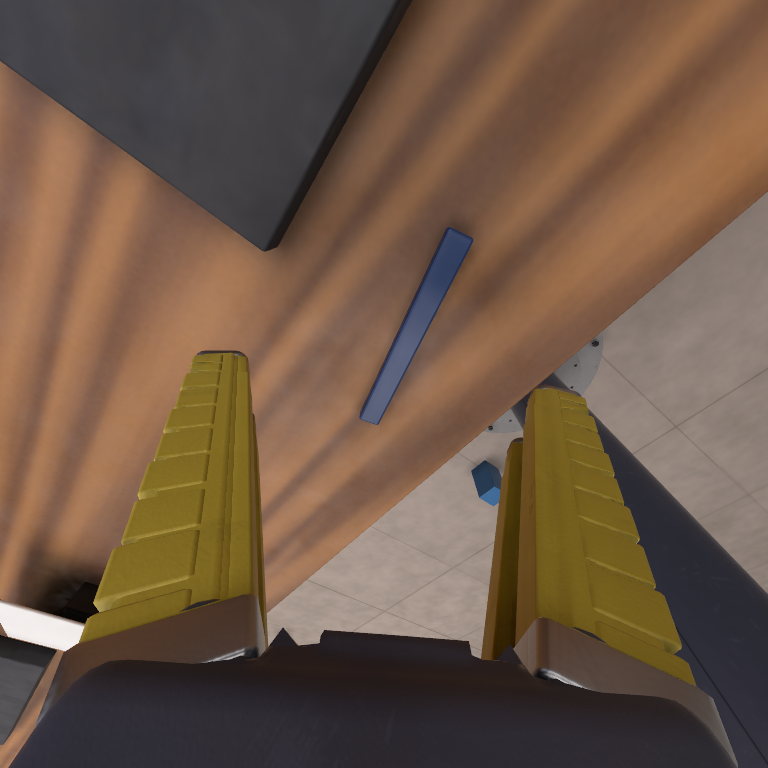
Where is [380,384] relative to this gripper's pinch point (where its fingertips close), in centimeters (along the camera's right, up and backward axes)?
(-0.4, 1.1, -7.1)

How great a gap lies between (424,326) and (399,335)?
1.7 centimetres

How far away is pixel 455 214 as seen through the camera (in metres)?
0.173

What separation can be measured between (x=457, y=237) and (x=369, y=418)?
13.2 centimetres

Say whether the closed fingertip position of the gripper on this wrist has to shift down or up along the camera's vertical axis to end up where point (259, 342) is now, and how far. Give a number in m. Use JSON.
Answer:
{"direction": "up", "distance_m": 0.040}

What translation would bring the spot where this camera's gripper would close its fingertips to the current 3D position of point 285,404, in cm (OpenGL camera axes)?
(-7.7, -0.4, -9.2)

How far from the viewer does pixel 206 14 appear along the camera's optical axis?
0.398 ft

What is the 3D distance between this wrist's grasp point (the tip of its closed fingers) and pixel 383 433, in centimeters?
10.9

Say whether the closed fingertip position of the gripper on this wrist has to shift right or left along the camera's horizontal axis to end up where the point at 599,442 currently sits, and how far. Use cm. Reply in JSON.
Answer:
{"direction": "right", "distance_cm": 6.9}

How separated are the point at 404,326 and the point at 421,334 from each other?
12mm

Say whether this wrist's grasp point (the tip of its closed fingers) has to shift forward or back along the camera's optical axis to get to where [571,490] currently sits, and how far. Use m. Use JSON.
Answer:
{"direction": "back", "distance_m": 0.064}

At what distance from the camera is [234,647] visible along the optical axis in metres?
0.045

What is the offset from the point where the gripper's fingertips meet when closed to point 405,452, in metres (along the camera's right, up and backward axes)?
(0.016, -0.046, -0.115)

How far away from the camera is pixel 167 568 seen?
0.179 feet

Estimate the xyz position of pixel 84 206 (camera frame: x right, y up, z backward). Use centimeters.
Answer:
(-16.7, 9.9, -17.4)

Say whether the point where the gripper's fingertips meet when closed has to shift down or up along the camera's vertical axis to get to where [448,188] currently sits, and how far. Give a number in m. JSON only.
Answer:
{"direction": "up", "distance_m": 0.116}

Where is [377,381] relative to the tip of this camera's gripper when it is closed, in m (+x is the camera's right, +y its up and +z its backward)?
(-0.006, 0.013, -0.070)

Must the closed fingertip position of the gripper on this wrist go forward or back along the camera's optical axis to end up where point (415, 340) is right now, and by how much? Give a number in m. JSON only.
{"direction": "forward", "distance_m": 0.054}

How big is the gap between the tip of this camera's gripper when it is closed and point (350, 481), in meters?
0.156

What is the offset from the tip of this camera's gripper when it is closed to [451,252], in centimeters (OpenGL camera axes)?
(3.6, 8.4, -2.7)
